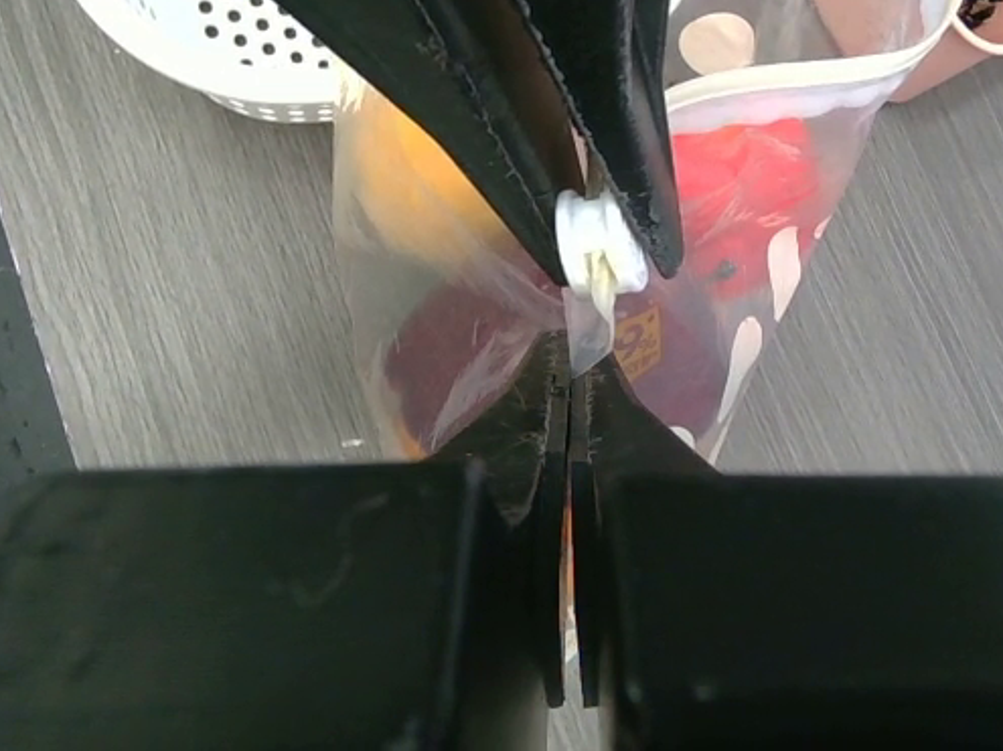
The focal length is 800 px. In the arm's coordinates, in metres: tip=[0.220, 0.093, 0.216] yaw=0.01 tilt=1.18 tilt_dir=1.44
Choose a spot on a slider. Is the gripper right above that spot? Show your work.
Slider: pixel (596, 245)
Where the gripper would land: (424, 432)
Gap right in the picture ≈ -0.010 m (measured parallel to the ground, though from here the point appears right of the landing spot)
Gap up in the picture ≈ 0.008 m
Picture right, in the arm's axes = (cos(yaw), sin(yaw)) = (cos(0.01), sin(0.01)) = (1.000, 0.010)
Picture up, in the arm's axes = (-sin(yaw), cos(yaw)) = (-0.010, 1.000)
Move = gap right * picture right + gap up * picture up = -0.010 * (1.000, 0.010) + 0.008 * (-0.010, 1.000) = (-0.010, 0.008) m
Goal = tip + move = (0.220, 0.093) + (-0.010, 0.008) = (0.210, 0.101) m
Length of the move = sqrt((-0.010)^2 + 0.008^2) = 0.013 m
Lined up (within 0.02 m)? 0.013 < 0.02, so yes
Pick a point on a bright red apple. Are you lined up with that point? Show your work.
Bright red apple: pixel (746, 185)
Where the gripper would land: (424, 432)
Gap right in the picture ≈ 0.031 m
Gap up in the picture ≈ 0.034 m
Picture right, in the arm's axes = (cos(yaw), sin(yaw)) = (cos(0.01), sin(0.01)) = (1.000, 0.010)
Picture up, in the arm's axes = (-sin(yaw), cos(yaw)) = (-0.010, 1.000)
Move = gap right * picture right + gap up * picture up = 0.031 * (1.000, 0.010) + 0.034 * (-0.010, 1.000) = (0.031, 0.034) m
Goal = tip + move = (0.220, 0.093) + (0.031, 0.034) = (0.251, 0.127) m
Length of the move = sqrt(0.031^2 + 0.034^2) = 0.046 m
Lined up (within 0.02 m)? 0.046 >= 0.02, so no
